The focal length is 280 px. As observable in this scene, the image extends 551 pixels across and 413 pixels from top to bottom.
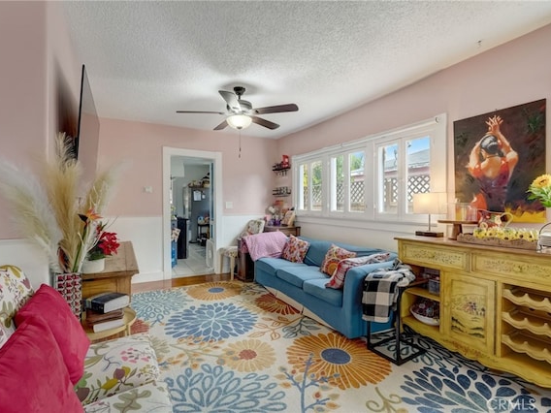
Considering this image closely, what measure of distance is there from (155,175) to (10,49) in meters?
3.20

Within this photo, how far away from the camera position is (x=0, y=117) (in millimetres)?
1374

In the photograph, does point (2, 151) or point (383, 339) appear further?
point (383, 339)

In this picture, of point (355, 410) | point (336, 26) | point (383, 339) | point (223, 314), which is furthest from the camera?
point (223, 314)

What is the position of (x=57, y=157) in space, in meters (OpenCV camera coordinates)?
(-1.25, -0.28, 1.55)

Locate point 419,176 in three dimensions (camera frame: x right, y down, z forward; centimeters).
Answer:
(157, -32, 313)

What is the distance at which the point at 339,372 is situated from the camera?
211cm

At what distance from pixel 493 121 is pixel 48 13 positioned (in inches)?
129

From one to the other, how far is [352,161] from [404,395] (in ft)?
9.31

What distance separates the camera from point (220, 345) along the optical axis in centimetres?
249

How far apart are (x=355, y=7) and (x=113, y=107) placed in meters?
3.27

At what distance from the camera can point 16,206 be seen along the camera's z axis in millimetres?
1374

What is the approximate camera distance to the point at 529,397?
1.88 metres

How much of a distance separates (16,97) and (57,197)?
21.6 inches

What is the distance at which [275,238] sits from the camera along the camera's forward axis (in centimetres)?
439

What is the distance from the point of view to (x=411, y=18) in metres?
2.02

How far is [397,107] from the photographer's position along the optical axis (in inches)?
131

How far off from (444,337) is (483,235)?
2.97ft

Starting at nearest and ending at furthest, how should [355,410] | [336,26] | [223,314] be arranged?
[355,410], [336,26], [223,314]

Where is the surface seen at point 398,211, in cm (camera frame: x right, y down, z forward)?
(142, 6, 330)

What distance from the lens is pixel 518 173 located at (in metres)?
2.31

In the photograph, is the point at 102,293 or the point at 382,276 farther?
the point at 382,276

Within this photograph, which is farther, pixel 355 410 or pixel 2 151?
pixel 355 410
